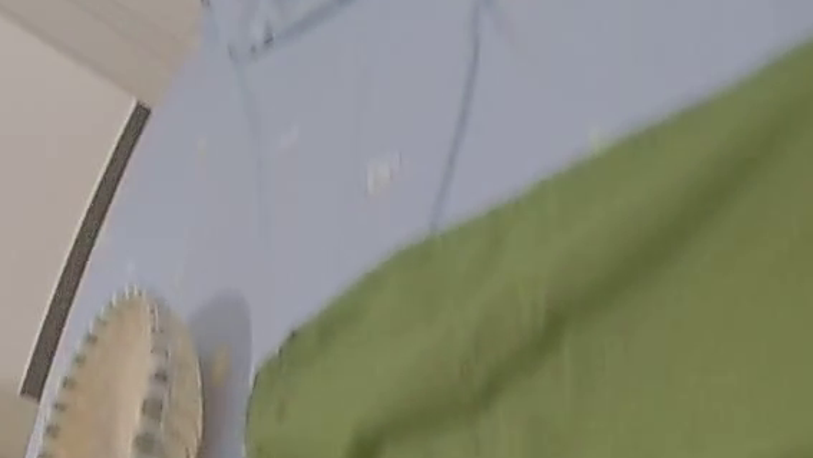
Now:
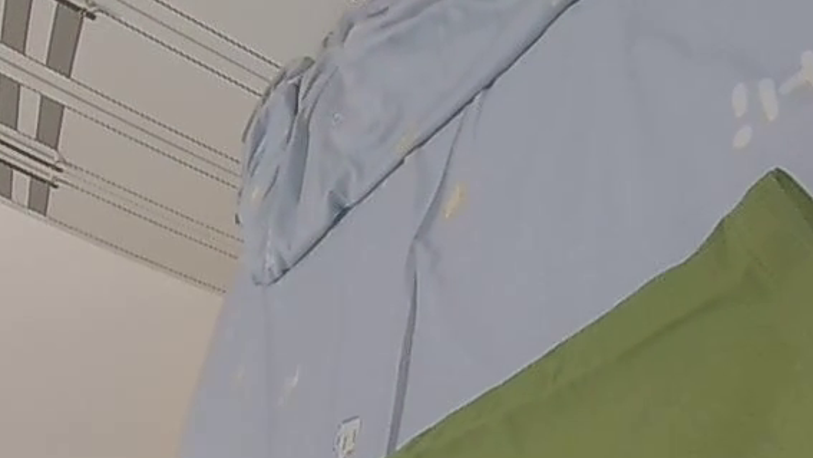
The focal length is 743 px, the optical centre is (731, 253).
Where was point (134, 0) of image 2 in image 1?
out of view
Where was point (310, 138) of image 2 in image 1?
out of view
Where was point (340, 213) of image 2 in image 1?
out of view
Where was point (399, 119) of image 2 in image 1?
out of view
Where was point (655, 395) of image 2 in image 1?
[777, 98]
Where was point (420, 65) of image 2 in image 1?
out of view
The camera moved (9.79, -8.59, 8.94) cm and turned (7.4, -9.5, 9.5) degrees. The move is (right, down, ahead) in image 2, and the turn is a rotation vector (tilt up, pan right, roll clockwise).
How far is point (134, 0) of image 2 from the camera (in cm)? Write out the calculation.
Same point in image 1: out of view, so can't triangulate
Depth by eye ≈ 112.9 cm
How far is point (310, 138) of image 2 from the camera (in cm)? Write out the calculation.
Same point in image 1: out of view, so can't triangulate
Depth by eye ≈ 85.7 cm
